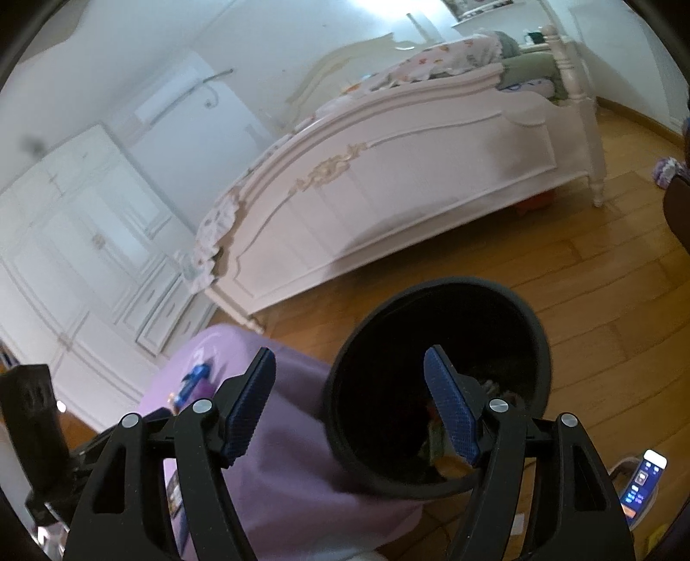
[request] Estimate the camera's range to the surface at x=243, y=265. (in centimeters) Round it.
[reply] Roughly 118 cm
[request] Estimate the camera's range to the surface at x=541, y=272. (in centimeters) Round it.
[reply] Roughly 71 cm
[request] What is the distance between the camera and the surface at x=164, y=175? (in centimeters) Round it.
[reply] Roughly 217 cm
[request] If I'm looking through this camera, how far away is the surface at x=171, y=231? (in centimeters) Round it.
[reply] Roughly 225 cm
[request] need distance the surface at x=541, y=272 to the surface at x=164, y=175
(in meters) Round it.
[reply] Roughly 3.19 m
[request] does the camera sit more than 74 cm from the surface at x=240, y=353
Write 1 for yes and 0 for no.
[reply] 0
